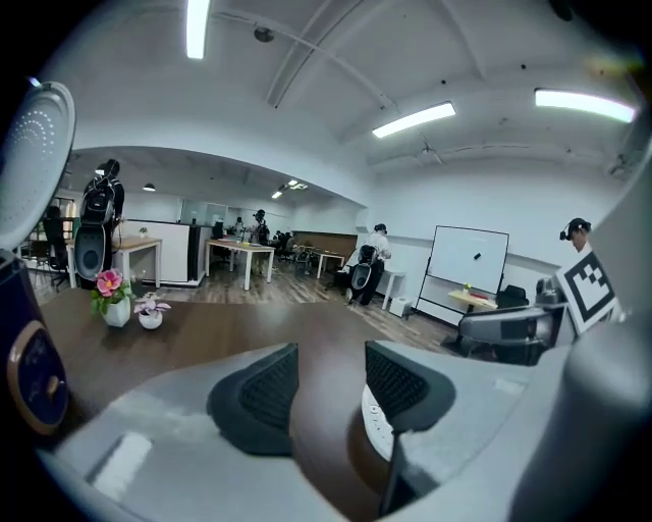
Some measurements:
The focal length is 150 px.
Measured from the camera, the spot at (456, 158) is 1.95 meters away.
Checking the spot at (302, 160) against the spot at (464, 205), the farther from the camera turns out to be the spot at (302, 160).
The spot at (427, 202) is at a depth of 2.52 meters.
From the lens, the spot at (260, 185) is about 4.60 meters away.
